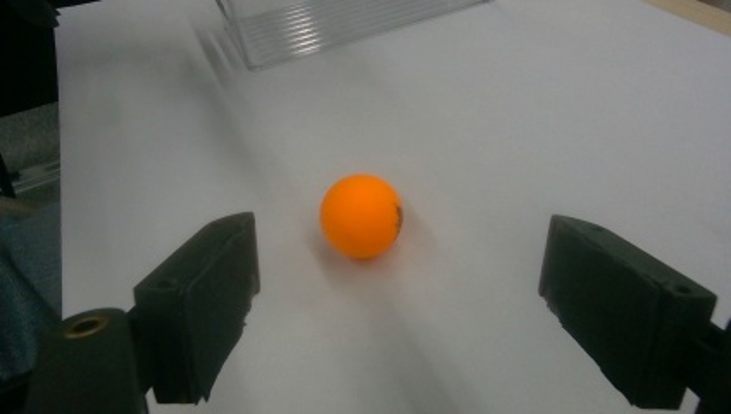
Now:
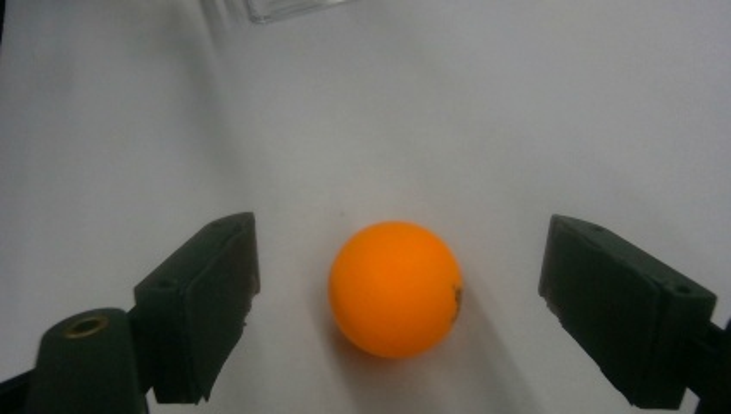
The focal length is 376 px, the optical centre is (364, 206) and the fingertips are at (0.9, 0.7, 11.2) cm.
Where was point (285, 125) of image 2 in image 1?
[282, 138]
